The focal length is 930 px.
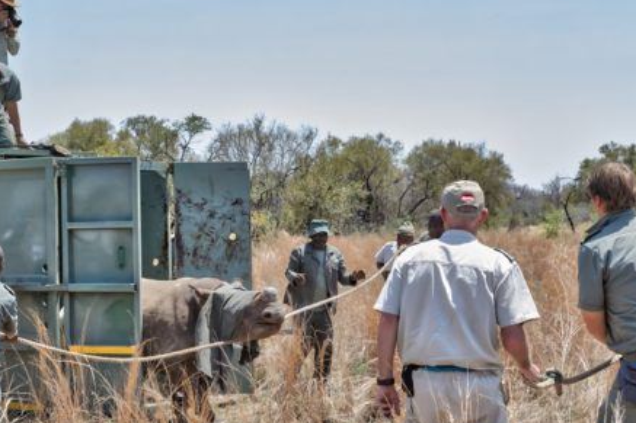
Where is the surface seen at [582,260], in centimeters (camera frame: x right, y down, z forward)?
(128, 24, 463)

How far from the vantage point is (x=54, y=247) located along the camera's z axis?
7648mm

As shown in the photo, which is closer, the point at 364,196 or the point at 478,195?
the point at 478,195

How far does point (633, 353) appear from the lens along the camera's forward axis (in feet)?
14.8

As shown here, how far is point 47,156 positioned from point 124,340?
185 cm

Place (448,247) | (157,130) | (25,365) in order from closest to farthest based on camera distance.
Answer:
(448,247), (25,365), (157,130)

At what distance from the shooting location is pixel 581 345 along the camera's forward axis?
8889 millimetres

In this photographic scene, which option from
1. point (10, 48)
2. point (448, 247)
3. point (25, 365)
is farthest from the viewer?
point (10, 48)

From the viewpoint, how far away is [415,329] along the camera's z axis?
4.31 meters

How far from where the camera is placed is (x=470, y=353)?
4.20 m

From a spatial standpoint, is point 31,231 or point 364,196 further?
point 364,196

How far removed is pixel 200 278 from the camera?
9.00 m

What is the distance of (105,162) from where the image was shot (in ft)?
25.6

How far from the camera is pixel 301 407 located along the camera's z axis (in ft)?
17.9

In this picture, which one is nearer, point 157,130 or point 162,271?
point 162,271

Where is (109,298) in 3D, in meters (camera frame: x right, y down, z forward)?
(-1.73, 0.72, 7.65)

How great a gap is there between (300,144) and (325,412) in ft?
102

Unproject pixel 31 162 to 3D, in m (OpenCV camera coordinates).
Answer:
(-2.40, -0.42, 7.70)

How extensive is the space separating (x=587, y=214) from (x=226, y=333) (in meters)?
33.5

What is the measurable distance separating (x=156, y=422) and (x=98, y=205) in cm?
288

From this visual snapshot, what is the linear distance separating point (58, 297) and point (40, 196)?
2.82 ft

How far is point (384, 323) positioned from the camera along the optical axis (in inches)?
173

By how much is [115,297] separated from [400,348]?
3.82 metres
